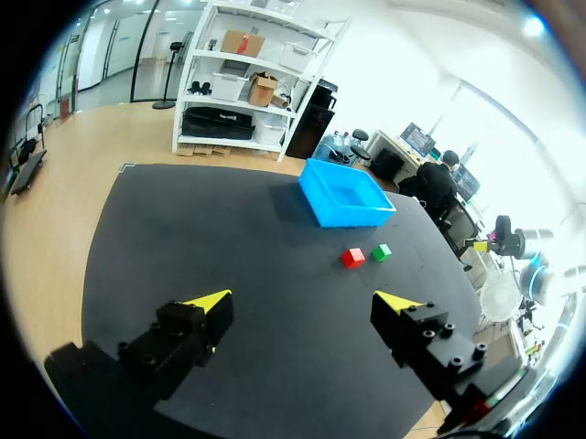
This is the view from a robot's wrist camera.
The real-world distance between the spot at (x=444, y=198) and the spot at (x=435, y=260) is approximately 146 centimetres.
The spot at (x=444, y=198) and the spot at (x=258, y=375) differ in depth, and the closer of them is the spot at (x=258, y=375).
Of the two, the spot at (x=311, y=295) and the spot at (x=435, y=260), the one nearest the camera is the spot at (x=311, y=295).
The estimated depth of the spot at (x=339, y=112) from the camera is 209 centimetres.
